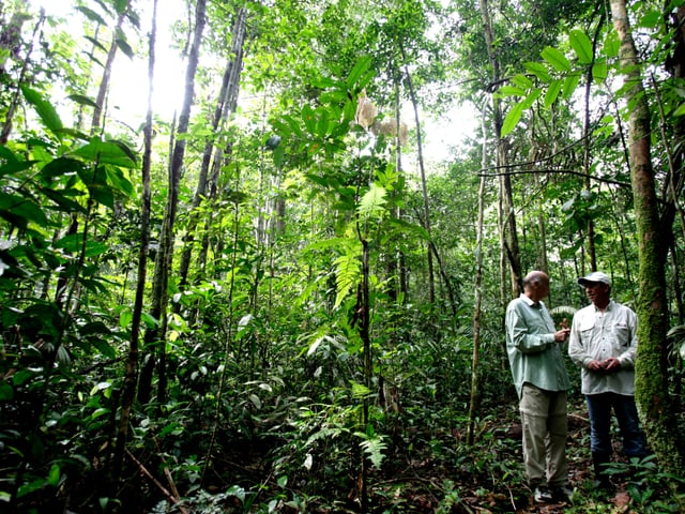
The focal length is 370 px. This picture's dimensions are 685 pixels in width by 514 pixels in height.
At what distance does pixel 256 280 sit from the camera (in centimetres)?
357

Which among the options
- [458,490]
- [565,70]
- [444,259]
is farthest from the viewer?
[444,259]

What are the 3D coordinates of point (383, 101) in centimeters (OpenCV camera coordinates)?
(102, -385, 924)

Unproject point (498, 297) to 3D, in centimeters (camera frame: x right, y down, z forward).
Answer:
(369, 95, 887)

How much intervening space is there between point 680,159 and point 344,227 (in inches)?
88.4

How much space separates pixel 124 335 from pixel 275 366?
2.15m

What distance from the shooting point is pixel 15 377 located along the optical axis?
1.49 metres

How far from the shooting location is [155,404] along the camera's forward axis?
249 cm

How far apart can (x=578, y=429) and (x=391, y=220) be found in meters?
4.31

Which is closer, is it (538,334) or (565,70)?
(565,70)

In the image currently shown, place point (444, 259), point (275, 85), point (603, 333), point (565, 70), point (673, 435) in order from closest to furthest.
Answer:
point (565, 70) → point (673, 435) → point (603, 333) → point (275, 85) → point (444, 259)

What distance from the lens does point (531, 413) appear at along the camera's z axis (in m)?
3.17

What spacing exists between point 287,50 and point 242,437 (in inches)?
243

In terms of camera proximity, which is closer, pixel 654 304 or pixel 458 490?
pixel 654 304

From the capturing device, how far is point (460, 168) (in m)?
11.5

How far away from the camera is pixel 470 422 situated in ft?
12.1

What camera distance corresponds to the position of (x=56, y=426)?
2.20 m

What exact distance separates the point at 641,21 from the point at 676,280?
93.7 inches

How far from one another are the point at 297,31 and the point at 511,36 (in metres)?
3.86

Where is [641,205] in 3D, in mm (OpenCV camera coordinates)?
(1765, -306, 2207)

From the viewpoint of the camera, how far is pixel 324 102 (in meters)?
2.18

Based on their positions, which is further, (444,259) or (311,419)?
(444,259)

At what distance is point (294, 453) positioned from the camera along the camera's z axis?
2.46m
